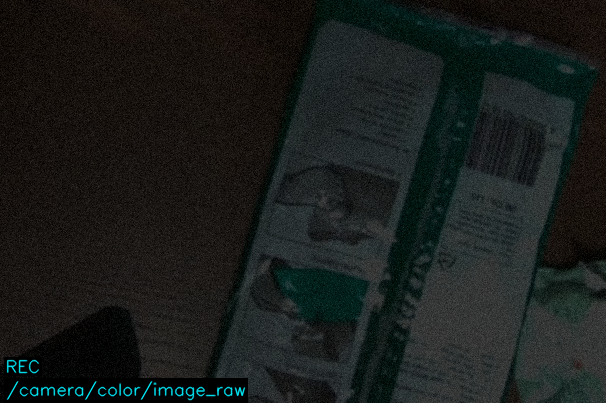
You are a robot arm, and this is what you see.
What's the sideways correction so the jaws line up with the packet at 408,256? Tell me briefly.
0.6 centimeters right, roughly.
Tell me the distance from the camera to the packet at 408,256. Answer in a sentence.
The camera is 28.2 centimeters from the packet at 408,256.
